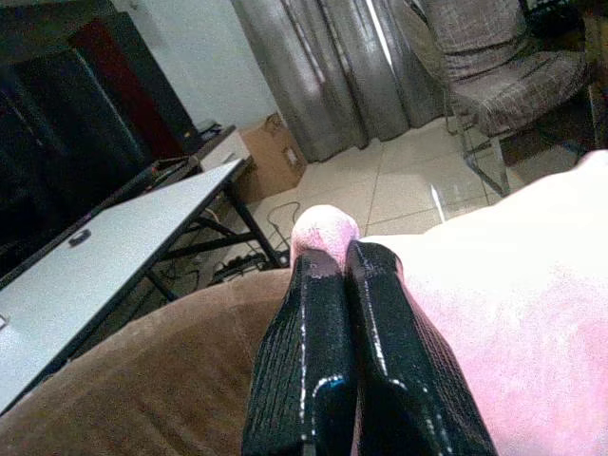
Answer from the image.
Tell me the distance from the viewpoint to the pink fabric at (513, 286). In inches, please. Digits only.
4.7

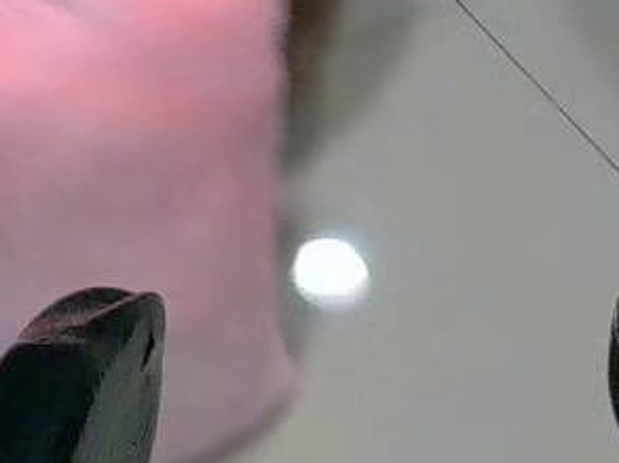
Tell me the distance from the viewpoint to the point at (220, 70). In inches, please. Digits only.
14.9

